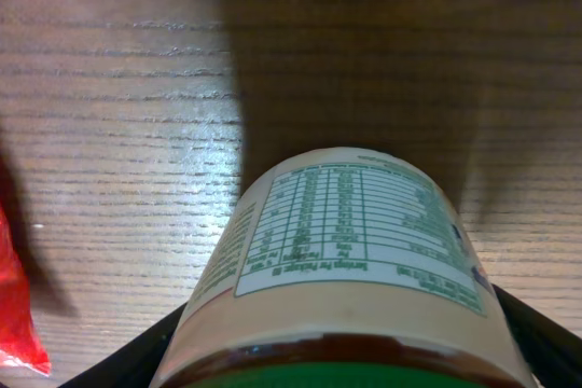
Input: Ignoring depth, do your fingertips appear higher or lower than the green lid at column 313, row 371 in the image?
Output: higher
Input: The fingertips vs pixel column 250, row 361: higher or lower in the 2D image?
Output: higher
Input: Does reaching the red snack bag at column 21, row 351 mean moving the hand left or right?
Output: left
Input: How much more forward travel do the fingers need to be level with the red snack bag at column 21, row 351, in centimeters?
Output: 0.9
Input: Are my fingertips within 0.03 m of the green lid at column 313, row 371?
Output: no
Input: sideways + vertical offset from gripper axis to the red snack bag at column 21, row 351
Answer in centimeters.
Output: 10.4 to the left / 2.4 down
